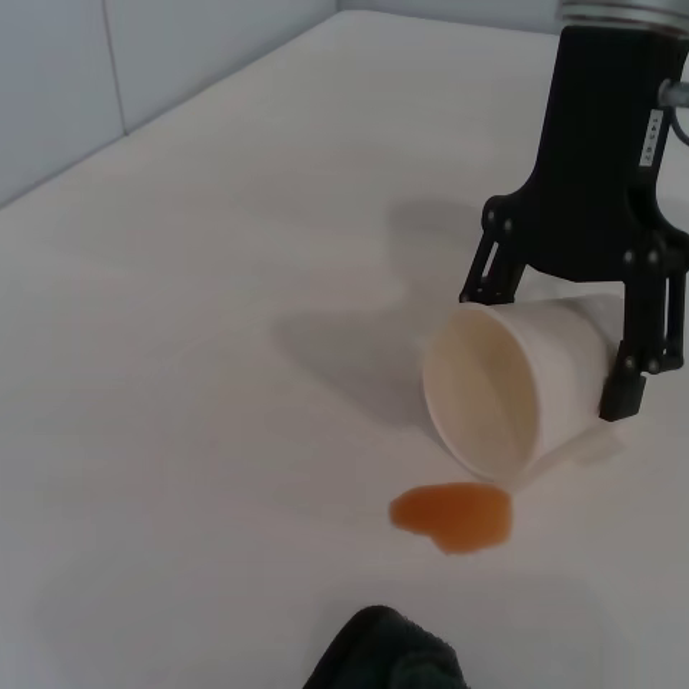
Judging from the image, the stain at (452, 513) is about 4.8 centimeters long.
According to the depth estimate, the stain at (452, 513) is 34.8 centimeters from the camera.
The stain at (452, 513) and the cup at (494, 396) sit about 5.0 centimeters from each other.
